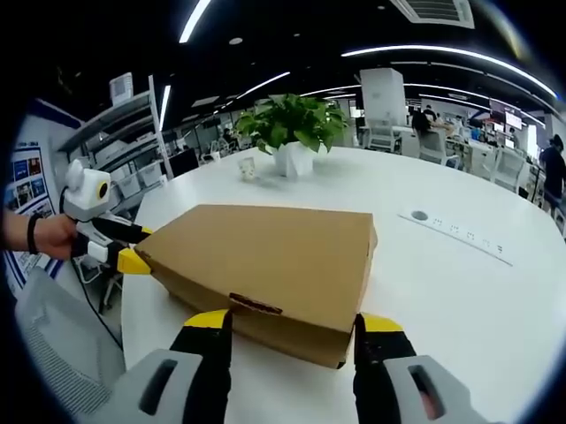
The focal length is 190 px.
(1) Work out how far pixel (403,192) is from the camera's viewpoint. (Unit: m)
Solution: around 0.444 metres
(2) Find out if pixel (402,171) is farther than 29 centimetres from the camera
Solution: yes
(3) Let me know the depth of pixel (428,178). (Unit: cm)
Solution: around 50.9 centimetres
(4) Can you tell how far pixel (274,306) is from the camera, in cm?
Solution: around 10.0 centimetres
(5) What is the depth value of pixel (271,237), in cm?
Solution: around 16.7 centimetres
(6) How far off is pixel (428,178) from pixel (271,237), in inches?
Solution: around 24.6 inches
